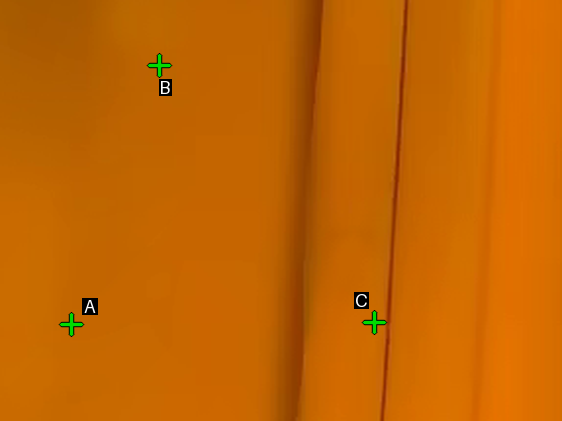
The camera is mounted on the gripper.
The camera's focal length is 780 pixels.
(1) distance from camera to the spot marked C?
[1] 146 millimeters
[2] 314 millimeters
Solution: [1]
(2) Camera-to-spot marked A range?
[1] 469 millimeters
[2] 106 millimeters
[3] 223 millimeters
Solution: [3]
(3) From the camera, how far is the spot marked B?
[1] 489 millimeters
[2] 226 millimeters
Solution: [2]
